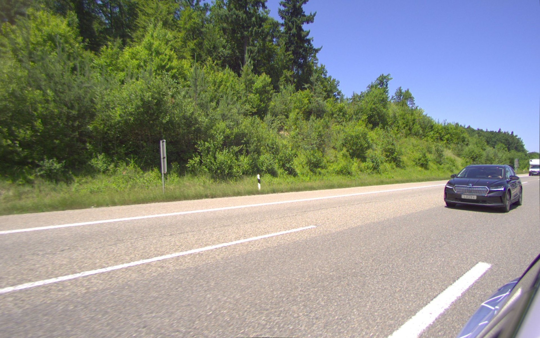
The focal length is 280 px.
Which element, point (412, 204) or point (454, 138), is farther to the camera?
point (454, 138)

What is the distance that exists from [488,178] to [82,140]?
18.8 m

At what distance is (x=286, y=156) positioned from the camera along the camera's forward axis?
22.1 meters

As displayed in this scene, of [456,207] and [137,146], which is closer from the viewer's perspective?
[456,207]

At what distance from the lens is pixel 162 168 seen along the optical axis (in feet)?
43.7

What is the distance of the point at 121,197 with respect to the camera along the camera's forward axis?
11.0 metres

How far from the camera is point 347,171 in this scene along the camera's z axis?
1070 inches

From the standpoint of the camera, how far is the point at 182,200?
12.1 m

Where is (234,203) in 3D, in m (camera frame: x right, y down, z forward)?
(-1.27, 1.42, 10.95)

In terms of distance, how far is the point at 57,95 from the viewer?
13214 millimetres

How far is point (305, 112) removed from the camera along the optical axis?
38.2 m

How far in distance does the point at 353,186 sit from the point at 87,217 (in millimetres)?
16755

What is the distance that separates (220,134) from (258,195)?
4992 mm

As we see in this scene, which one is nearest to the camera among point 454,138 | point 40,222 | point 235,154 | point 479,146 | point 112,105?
point 40,222

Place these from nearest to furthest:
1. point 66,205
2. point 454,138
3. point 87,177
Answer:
1. point 66,205
2. point 87,177
3. point 454,138

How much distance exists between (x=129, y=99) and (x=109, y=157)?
325 cm

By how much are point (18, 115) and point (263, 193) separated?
1162 cm

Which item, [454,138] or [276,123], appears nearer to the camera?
[276,123]

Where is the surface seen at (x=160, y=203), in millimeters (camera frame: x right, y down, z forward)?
(-4202, 1426, 11061)

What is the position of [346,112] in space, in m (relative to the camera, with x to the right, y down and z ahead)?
(12.78, -8.20, 44.62)

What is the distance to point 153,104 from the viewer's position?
16154 mm

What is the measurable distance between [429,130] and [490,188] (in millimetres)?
63910

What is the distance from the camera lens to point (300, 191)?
16212mm
